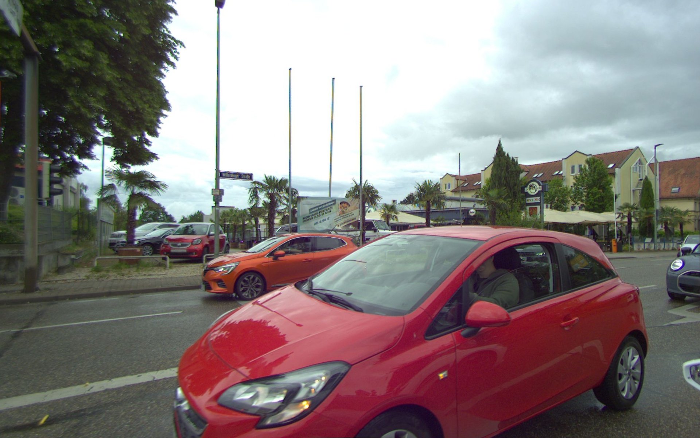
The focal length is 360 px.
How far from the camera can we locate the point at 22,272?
8.32m

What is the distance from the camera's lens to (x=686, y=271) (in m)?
7.28

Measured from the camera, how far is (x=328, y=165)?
1506 cm

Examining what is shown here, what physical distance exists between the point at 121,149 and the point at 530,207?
22569 millimetres

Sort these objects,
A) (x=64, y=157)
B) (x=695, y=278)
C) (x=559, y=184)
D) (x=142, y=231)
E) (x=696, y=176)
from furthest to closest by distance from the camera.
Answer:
(x=696, y=176)
(x=559, y=184)
(x=142, y=231)
(x=64, y=157)
(x=695, y=278)

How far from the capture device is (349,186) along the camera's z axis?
17.2 meters

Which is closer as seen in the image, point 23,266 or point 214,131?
point 23,266

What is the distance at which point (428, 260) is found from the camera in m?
3.90

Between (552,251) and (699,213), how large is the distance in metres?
92.8

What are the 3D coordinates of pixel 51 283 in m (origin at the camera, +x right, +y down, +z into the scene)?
(-7.50, 1.48, 8.93)

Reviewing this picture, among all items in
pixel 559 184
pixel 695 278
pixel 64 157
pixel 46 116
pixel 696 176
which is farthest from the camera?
pixel 696 176

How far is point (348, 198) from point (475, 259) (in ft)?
44.2

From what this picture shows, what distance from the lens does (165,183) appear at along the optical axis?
1246 cm

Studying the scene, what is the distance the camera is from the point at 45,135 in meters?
16.0

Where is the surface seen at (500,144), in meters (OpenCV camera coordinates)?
(10.40, -5.24, 25.29)

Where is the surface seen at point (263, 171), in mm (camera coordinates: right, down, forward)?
(-3643, -1969, 14617)

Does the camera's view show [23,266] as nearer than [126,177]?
Yes

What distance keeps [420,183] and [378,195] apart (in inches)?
123

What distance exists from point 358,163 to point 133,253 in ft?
30.2

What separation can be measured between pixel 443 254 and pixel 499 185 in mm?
19103

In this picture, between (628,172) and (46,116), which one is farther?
(628,172)

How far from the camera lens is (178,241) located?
13460 mm

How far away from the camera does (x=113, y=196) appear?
11989 millimetres
